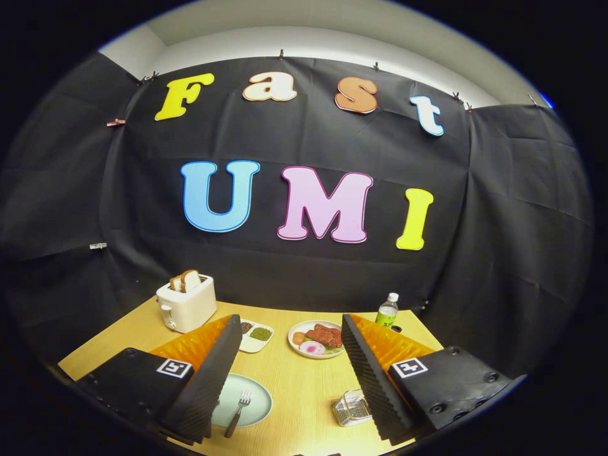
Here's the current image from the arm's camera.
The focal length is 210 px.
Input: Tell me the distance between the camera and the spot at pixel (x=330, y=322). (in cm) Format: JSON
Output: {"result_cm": 65.3}
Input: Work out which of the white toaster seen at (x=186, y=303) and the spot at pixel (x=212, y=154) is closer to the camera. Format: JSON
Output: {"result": "white toaster seen at (x=186, y=303)"}
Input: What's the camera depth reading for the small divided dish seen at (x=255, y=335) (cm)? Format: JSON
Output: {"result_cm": 56.1}
